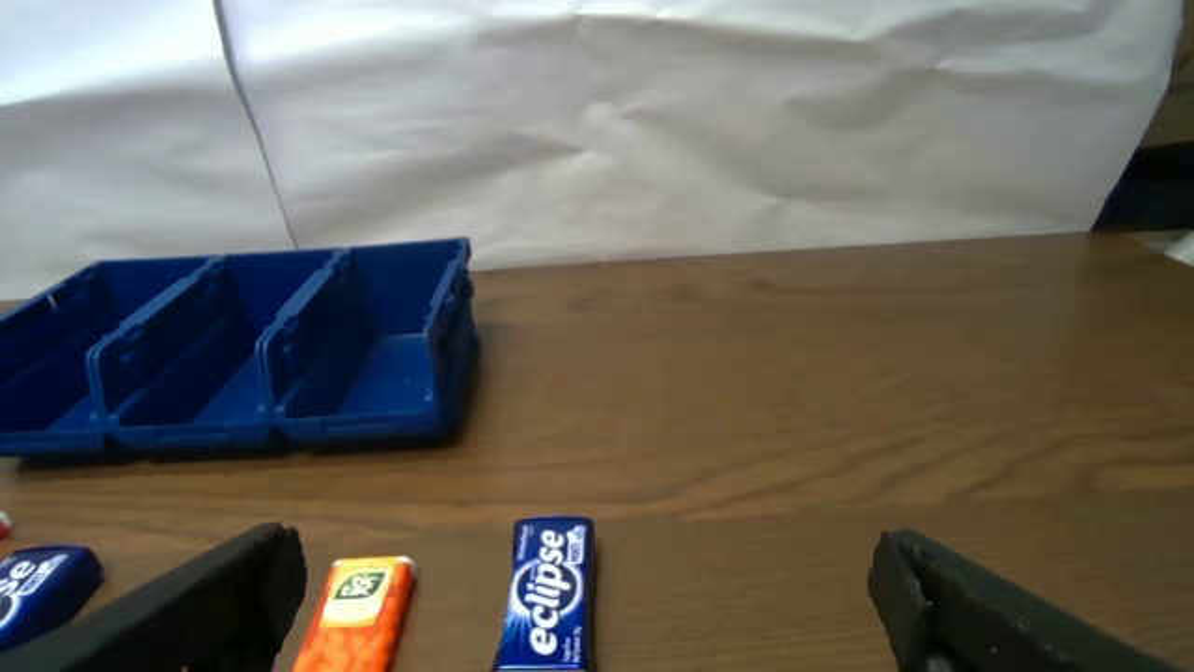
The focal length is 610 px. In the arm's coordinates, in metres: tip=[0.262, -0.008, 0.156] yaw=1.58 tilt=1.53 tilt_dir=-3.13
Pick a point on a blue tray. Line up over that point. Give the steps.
Blue tray: at (237, 351)
Going straight down, the gripper lands: below the image
Offset right in the image ≈ -0.285 m
Offset up in the image ≈ 0.314 m
Image right, in the arm's axes = (cos(yaw), sin(yaw)) = (cos(1.58), sin(1.58)) = (-0.009, 1.000)
Image up, in the arm's axes = (-sin(yaw), cos(yaw)) = (-1.000, -0.009)
Move = offset right × image right + offset up × image up = -0.285 × (-0.009, 1.000) + 0.314 × (-1.000, -0.009) = (-0.311, -0.288) m
Goal = tip + move = (0.262, -0.008) + (-0.311, -0.288) = (-0.049, -0.296) m
Distance to move = √((-0.311)² + (-0.288)²) = 0.424 m
Lined up to begin with (within 0.02 m)? 0.424 ≥ 0.02, so no
